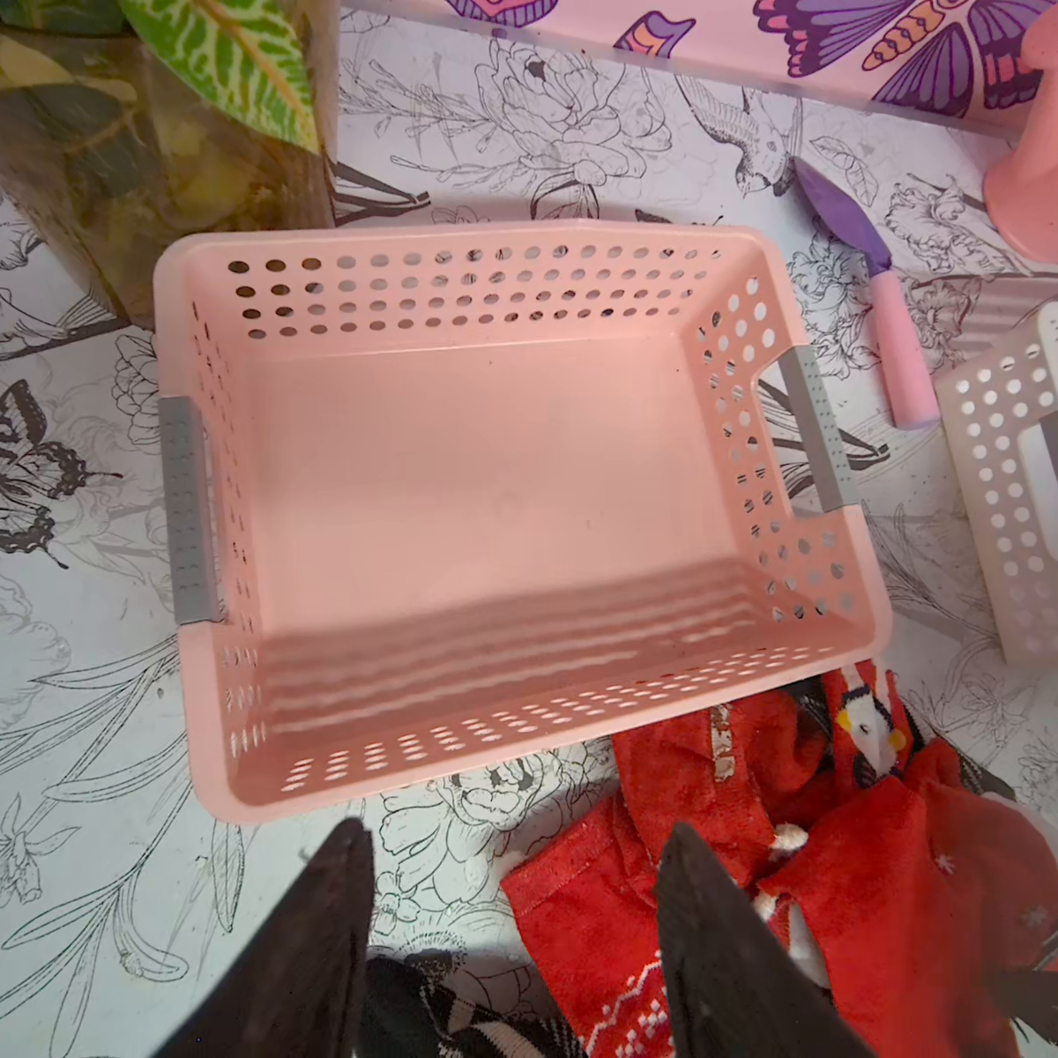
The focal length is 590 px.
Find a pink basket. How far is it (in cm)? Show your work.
Position in the image: (432, 240)
Edge pixels: (169, 535), (839, 467)
Size in the image = √((839 − 169)² + (535 − 467)²) = 673 px
Real size ≈ 29.1 cm
Distance from the camera = focal length × real size / size in the image = 590 × 29.1 / 673 = 25.5 cm
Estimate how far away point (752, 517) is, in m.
0.336
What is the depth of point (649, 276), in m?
0.323
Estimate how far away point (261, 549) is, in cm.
29.1
